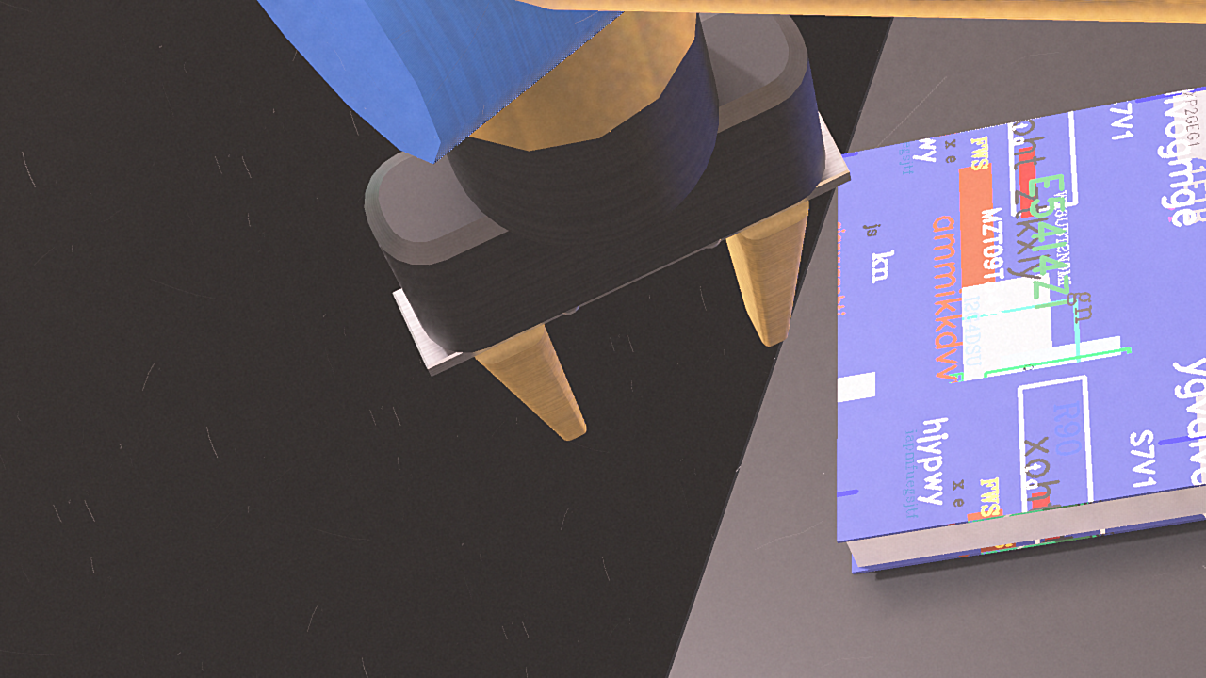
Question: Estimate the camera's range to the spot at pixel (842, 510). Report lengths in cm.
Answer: 104.4 centimeters

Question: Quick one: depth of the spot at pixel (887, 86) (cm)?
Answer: 116.7 centimeters

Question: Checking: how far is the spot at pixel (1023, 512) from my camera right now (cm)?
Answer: 102.3 centimeters

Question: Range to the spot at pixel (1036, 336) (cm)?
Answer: 106.1 centimeters

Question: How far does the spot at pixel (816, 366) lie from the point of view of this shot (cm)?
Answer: 110.4 centimeters

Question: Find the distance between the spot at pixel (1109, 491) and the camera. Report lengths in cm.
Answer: 101.8 centimeters

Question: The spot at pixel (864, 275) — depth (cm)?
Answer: 109.7 centimeters

